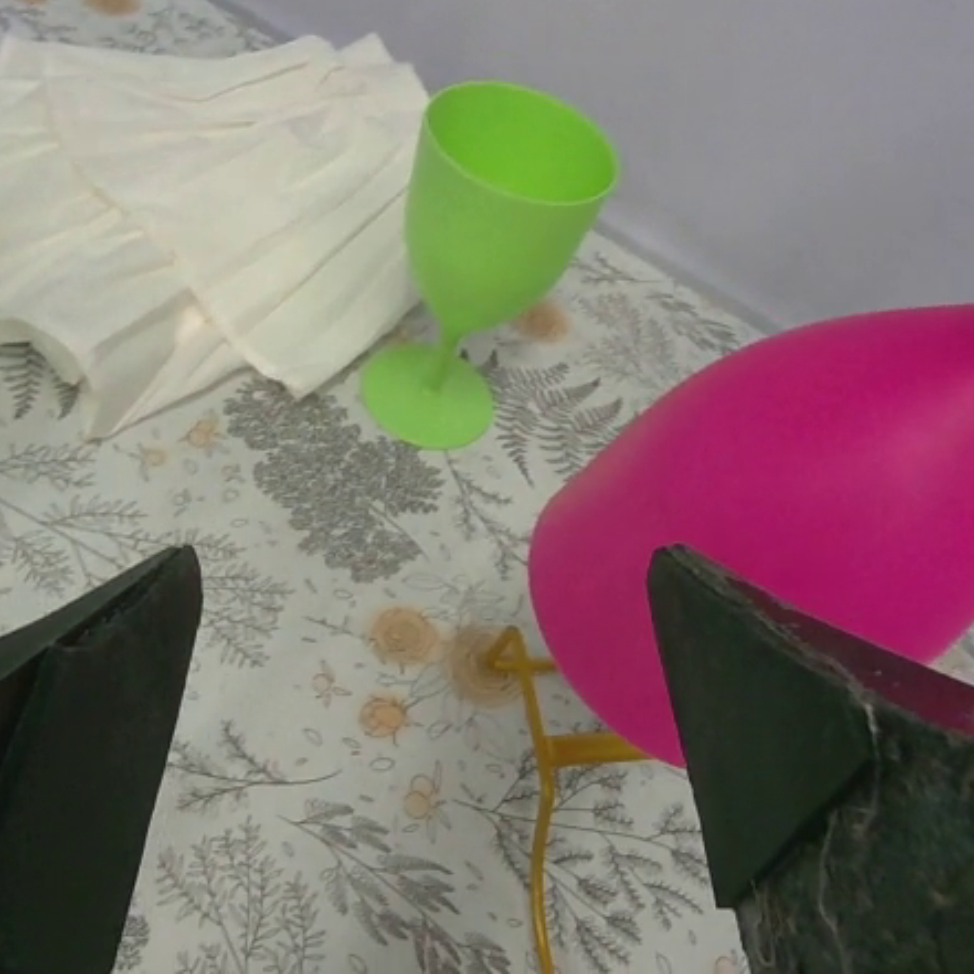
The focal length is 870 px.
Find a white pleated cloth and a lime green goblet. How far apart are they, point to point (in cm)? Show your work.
White pleated cloth: pixel (173, 224), depth ≈ 44.2 cm
Lime green goblet: pixel (517, 168), depth ≈ 39.9 cm
Gap in the image plane ≈ 17.3 cm
Depth gap = 44.2 - 39.9 = 4.3 cm
Total distance = √(gap in the image plane² + depth gap²) = √(17.3² + 4.3²) = 17.8 cm
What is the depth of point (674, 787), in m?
0.38
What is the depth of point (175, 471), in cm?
41.6
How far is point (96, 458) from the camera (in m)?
0.41
